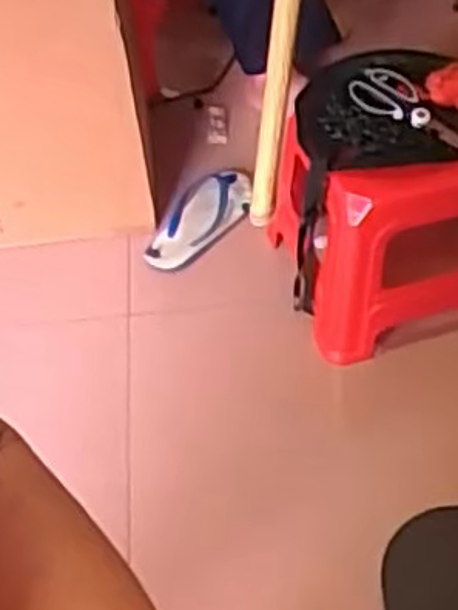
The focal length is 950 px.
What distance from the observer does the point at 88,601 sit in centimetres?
31.9

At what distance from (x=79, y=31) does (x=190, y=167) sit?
55.6 cm

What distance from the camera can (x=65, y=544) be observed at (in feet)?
1.126

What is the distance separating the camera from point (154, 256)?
152.8cm

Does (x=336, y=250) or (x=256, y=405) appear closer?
(x=336, y=250)

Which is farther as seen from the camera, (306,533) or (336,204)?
(306,533)

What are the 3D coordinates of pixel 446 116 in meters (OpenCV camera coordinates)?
(0.296, -0.257, 1.291)

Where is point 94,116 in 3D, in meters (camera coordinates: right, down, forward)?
(-0.202, -0.285, 1.446)

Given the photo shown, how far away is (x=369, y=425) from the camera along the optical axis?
4.457 ft

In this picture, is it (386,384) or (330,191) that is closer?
(330,191)

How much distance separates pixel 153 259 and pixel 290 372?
0.296 m

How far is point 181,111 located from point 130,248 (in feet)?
1.416

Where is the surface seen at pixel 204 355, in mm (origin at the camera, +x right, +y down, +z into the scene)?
(-37, 77, 1459)

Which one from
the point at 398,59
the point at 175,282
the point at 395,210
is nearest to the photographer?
the point at 395,210

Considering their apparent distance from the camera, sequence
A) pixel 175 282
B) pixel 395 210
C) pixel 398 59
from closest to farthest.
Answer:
pixel 395 210, pixel 398 59, pixel 175 282

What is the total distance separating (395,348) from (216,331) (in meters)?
0.274

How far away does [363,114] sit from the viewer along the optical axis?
1279 millimetres

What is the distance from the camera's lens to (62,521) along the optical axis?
13.91 inches

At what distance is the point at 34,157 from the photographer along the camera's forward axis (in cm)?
148.7

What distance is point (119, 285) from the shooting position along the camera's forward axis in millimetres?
1513

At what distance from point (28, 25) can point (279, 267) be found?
1.682 ft

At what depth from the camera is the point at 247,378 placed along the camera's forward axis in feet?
4.712

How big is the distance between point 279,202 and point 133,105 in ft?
0.917
